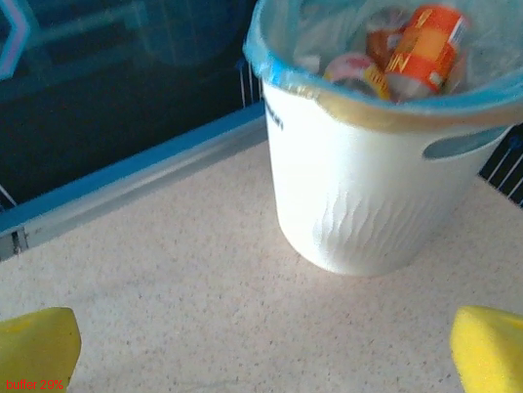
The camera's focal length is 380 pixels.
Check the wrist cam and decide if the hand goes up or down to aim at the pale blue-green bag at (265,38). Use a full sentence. For the jaws to point directly at the pale blue-green bag at (265,38), the camera frame direction is up.
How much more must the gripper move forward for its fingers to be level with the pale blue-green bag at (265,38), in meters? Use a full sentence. Only counting the approach direction, the pale blue-green bag at (265,38) is forward of the fingertip plane by 0.294 m.
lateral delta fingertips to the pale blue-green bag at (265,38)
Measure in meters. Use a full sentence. In the left-right direction, the pale blue-green bag at (265,38) is displaced from the claw by 0.005 m right.
